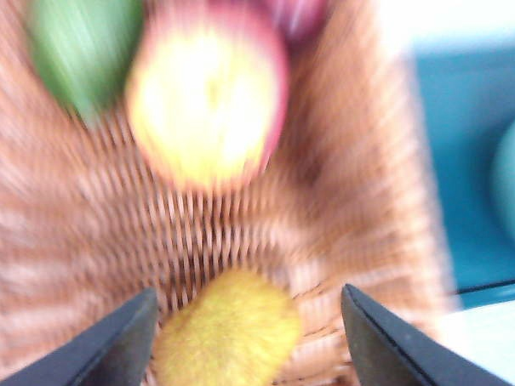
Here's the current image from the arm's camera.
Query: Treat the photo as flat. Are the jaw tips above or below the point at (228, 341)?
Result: In the photo, the jaw tips are above the point at (228, 341).
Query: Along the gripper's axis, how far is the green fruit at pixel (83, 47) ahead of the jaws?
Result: It's 0.087 m.
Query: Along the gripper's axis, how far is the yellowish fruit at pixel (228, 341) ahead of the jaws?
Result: It's 0.026 m.
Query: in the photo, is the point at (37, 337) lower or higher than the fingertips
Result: In the photo, the point at (37, 337) appears lower than the fingertips.
